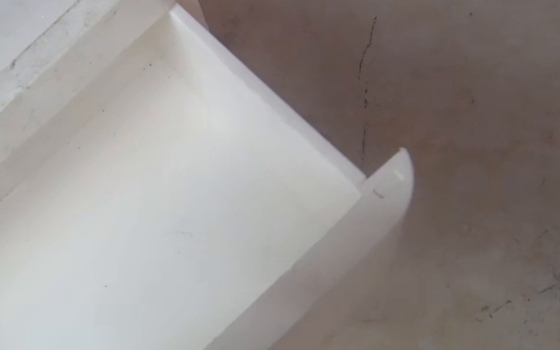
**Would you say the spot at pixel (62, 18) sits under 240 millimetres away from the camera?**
yes

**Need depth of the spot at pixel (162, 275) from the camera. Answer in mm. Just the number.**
225

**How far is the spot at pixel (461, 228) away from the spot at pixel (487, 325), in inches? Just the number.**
2.7

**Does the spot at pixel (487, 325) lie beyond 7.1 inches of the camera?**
yes

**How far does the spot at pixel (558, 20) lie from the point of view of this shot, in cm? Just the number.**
46.1

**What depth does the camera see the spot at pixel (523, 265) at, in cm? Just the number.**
37.3

